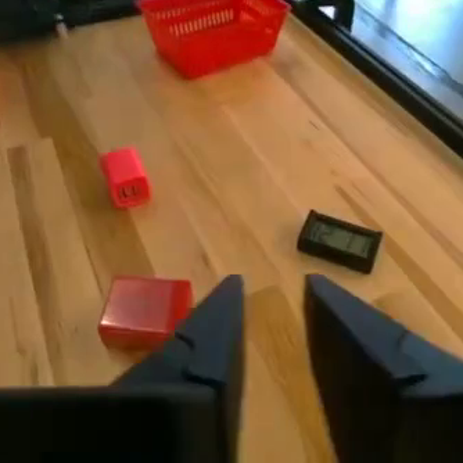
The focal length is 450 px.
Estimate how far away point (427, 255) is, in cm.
36.9
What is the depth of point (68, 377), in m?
0.30
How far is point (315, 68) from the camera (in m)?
0.55
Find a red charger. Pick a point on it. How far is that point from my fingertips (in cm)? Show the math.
Where the fingertips would meet: pixel (282, 289), depth ≈ 10.9 cm
Red charger: pixel (121, 162), depth ≈ 38.6 cm
Ahead = object depth − fingertip depth = 38.6 − 10.9 = 27.7 cm
Right of the fingertips ≈ -11.2 cm
Down from the fingertips ≈ -6.1 cm
Distance = √(ahead² + right² + down²) = √(27.7² + (-11.2)² + (-6.1)²) = 30.5 cm
